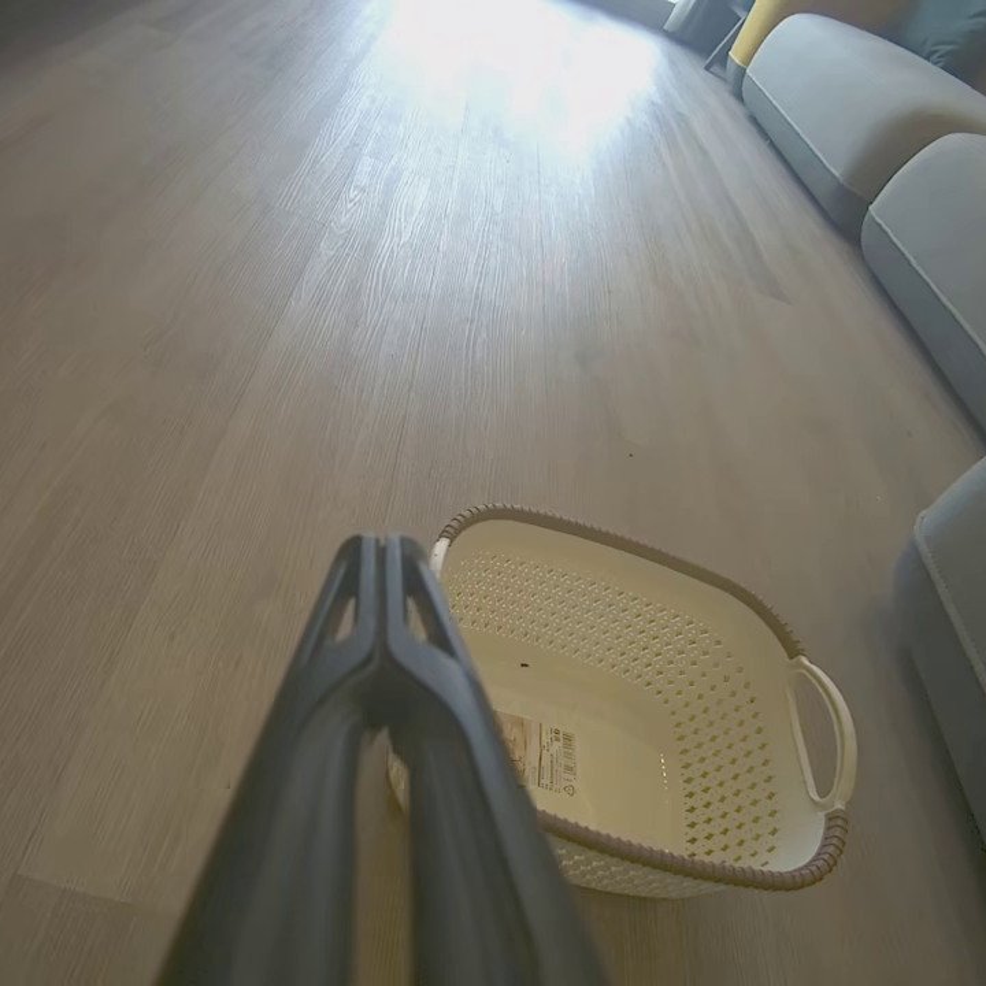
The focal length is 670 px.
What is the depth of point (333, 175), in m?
1.185
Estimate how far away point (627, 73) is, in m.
2.314
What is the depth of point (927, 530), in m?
0.693
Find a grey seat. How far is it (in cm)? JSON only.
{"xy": [852, 104], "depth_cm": 170.9}
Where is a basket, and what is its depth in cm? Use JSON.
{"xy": [640, 662], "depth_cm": 59.1}
